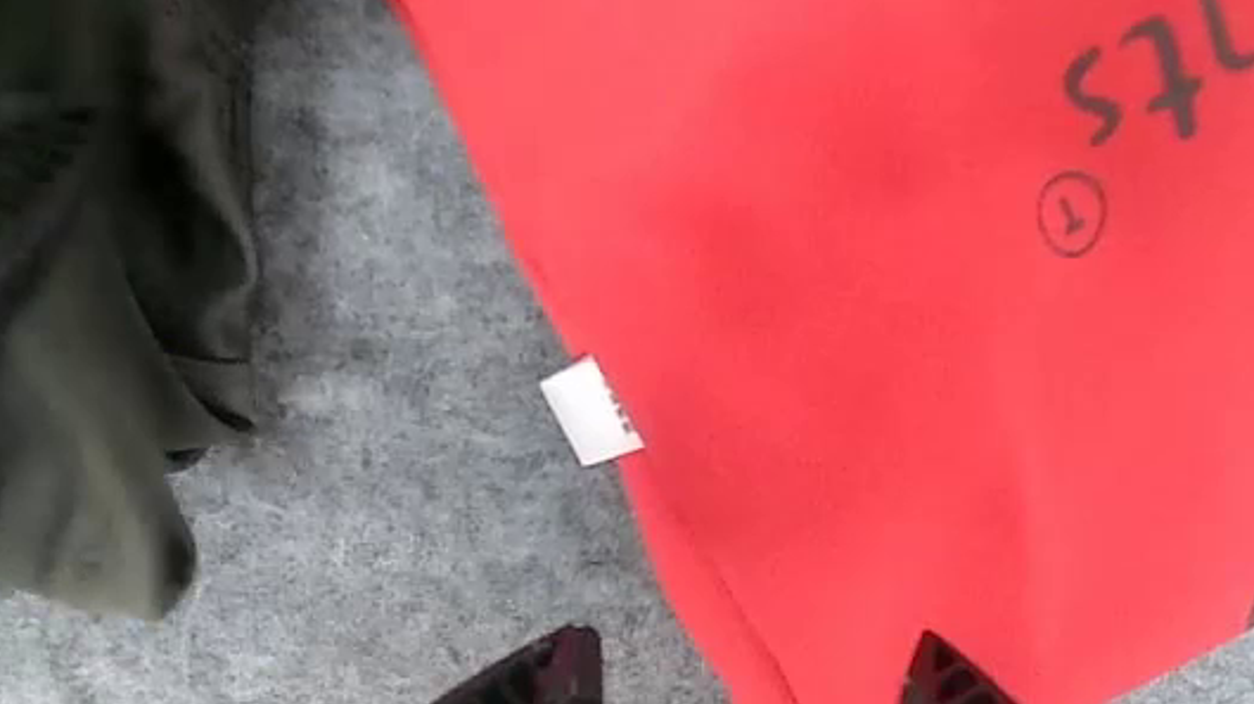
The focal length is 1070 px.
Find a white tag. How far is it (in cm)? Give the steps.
Pixel: (591, 413)
Opposite edges: (562, 367), (617, 461)
Size in the image = sqrt((617 - 562)^2 + (461 - 367)^2) = 109 px
Physical size ≈ 1.5 cm
Distance from the camera = focal length * physical size / size in the image = 1070 * 1.5 / 109 = 14.7 cm
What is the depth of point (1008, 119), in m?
0.141
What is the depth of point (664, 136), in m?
0.136
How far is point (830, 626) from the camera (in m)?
0.150
